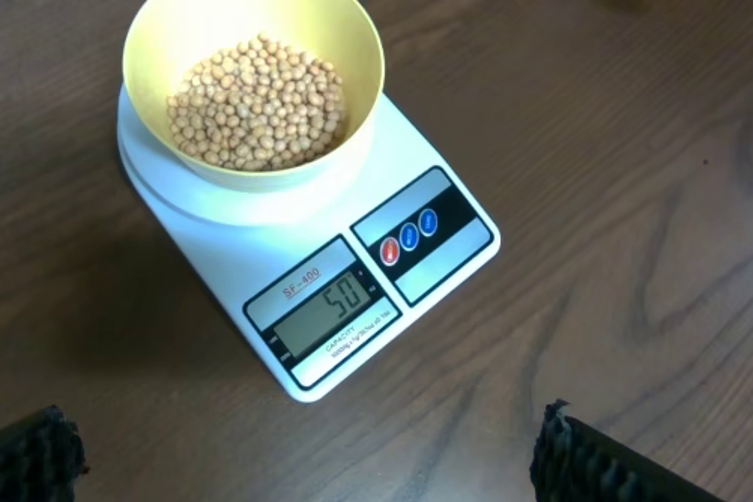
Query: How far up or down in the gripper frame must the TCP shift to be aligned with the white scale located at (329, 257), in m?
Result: down: 0.037 m
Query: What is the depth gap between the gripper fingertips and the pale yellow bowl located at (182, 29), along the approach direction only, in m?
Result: around 0.203 m
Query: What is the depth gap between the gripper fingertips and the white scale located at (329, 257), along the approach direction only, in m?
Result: around 0.168 m
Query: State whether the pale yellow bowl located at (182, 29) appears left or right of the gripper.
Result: left
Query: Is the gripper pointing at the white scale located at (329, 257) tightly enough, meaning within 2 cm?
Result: no
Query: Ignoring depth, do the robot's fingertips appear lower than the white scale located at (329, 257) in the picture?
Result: yes
